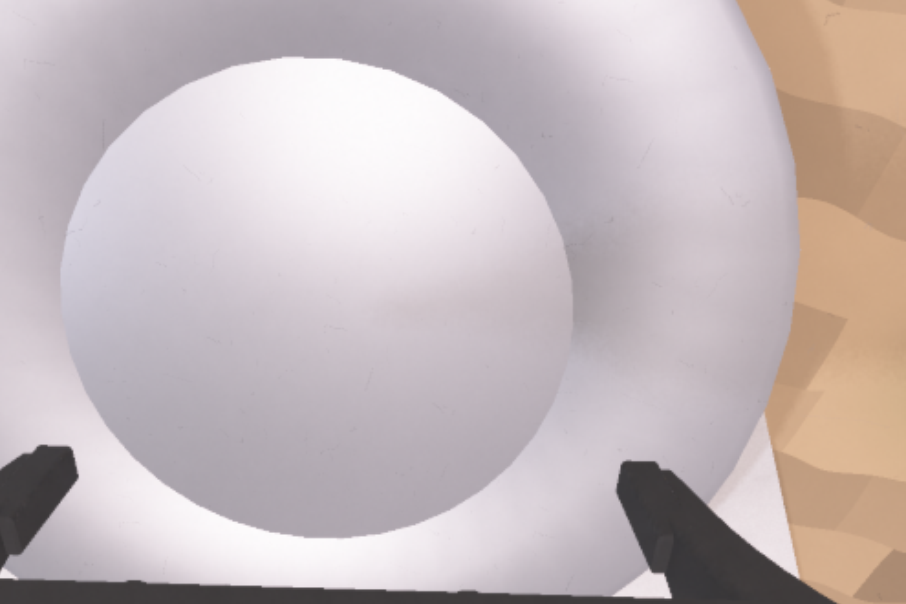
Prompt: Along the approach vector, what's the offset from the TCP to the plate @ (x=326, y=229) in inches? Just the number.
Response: 2.4

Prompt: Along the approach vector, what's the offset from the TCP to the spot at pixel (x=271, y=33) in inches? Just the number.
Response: 2.3

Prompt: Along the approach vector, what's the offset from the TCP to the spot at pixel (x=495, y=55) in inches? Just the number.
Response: 2.3

